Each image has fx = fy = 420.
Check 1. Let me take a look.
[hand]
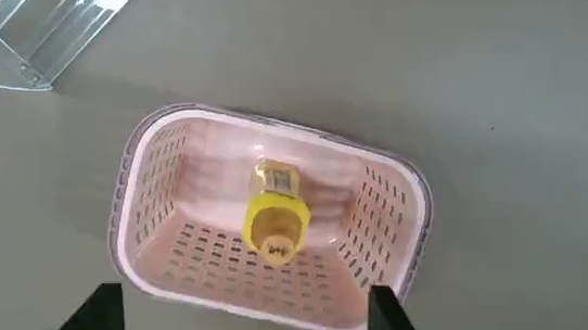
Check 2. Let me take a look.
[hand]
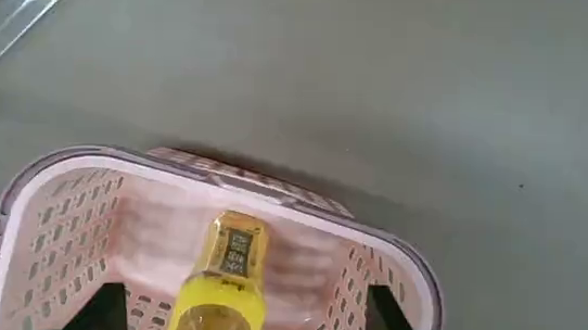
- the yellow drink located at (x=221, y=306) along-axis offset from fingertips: 105 mm
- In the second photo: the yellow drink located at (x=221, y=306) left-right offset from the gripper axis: left: 26 mm
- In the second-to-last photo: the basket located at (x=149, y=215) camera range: 461 mm
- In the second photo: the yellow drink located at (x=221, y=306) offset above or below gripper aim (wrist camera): down: 60 mm
